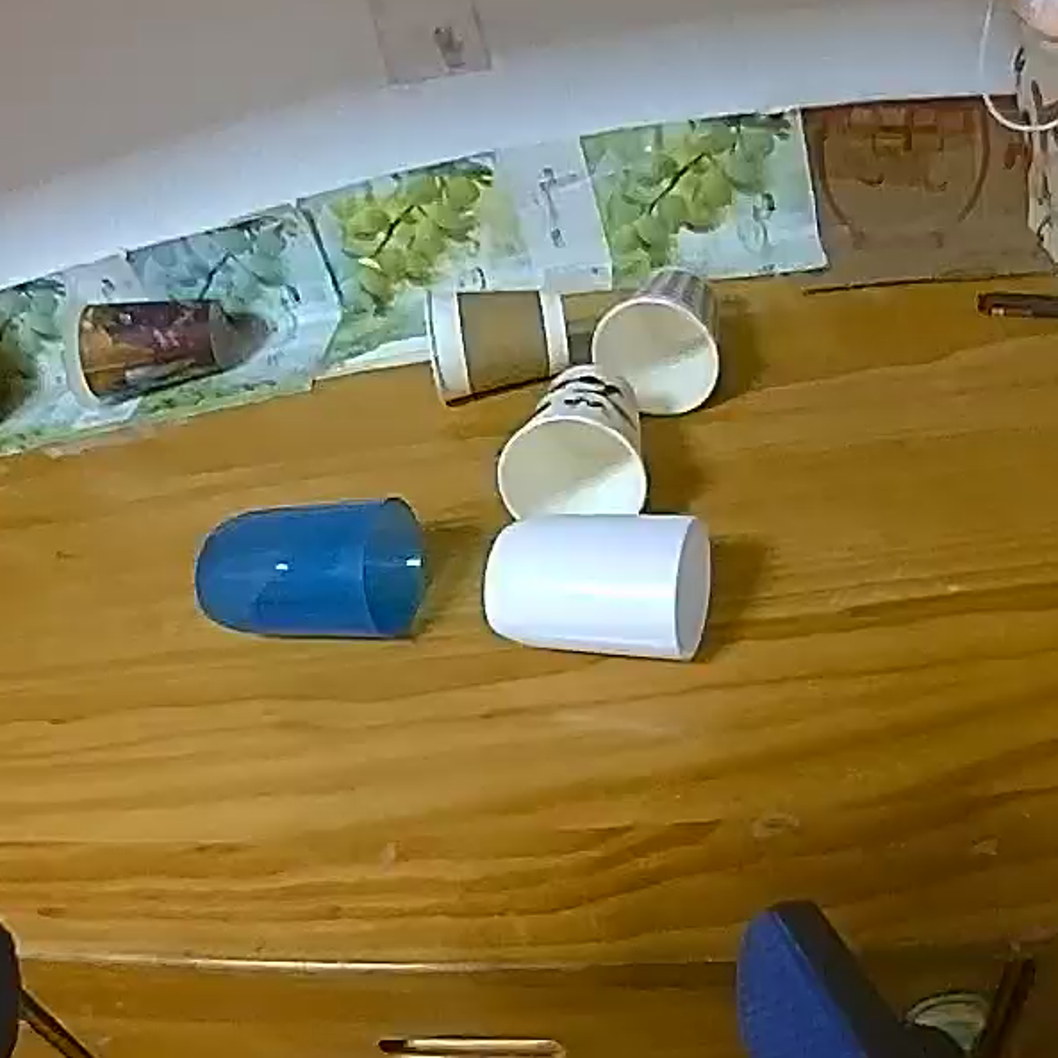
Along its longest axis, the frosted white plastic cup near <568, 582> measures 96 mm.
The z-distance from the camera to the blue cup near <341, 566> is 507 mm.
Taking its longest dimension, the blue cup near <341, 566> measures about 113 mm.
From the image, the width of the frosted white plastic cup near <568, 582> is estimated at 59 mm.
From the image, the width of the blue cup near <341, 566> is estimated at 63 mm.
